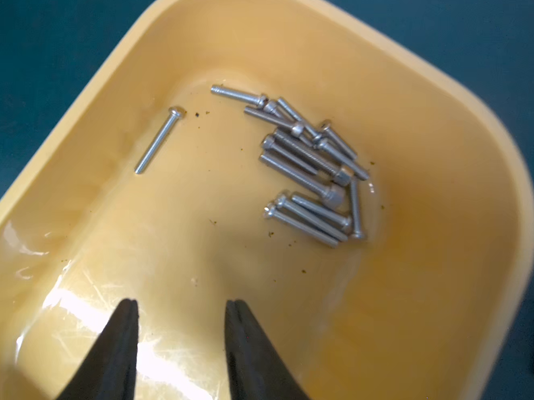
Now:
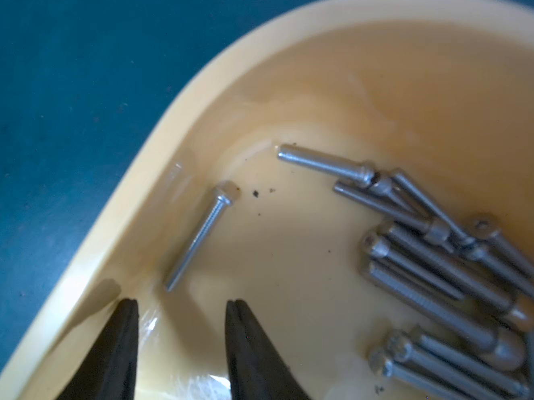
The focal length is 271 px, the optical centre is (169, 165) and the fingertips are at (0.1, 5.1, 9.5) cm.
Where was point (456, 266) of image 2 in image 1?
[312, 153]
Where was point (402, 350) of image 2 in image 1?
[280, 201]
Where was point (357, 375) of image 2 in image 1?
[257, 225]
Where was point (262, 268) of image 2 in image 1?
[200, 160]
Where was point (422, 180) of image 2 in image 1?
[293, 103]
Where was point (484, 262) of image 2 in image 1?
[325, 149]
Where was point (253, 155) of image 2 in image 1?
[194, 88]
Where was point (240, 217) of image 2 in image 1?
[186, 129]
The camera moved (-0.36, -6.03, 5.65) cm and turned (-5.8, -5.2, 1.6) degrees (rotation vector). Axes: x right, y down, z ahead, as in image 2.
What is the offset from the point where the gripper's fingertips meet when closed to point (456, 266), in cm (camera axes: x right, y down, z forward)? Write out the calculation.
In image 1: (312, 153)
Lens distortion: small
Without the rotation = (312, 153) rotated by (5.8, 5.2, -1.6) degrees = (346, 119)
Shift in y = 119 - 266 = -147 px
Pixels from centre = 119 - 165 = -46 px
Depth = (focal length * move down - pixels from centre * move ahead) / shift = (271 * (-6.03) - (-46) * 5.65) / (-147) = (-1634.13 - (-259.9)) / (-147) = -1374.23 / (-147) = 9.3 cm
Right of the camera ~ 9.9 cm
Down from the camera ~ 3.3 cm
From the fingertips = (right, down, depth) - fingertips = (9.9, 3.3, 9.3) - (0.1, 5.1, 9.5) = (9.8, -1.8, -0.2) cm
Is that point where the fingertips would close? no
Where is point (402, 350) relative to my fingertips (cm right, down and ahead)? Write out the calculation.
In image 1: (280, 201)
Lens distortion: small
Without the rotation = (280, 201) rotated by (5.8, 5.2, -1.6) degrees = (310, 171)
Shift in y = 171 - 350 = -179 px
Pixels from centre = 171 - 165 = 6 px
Depth = (focal length * move down - pixels from centre * move ahead) / shift = (271 * (-6.03) - 6 * 5.65) / (-179) = (-1634.13 - 33.9) / (-179) = -1668.03 / (-179) = 9.3 cm
Right of the camera ~ 8.0 cm
Down from the camera ~ 5.9 cm
From the fingertips = (right, down, depth) - fingertips = (8.0, 5.9, 9.3) - (0.1, 5.1, 9.5) = (7.9, 0.8, -0.2) cm
Is that point where the fingertips would close? no
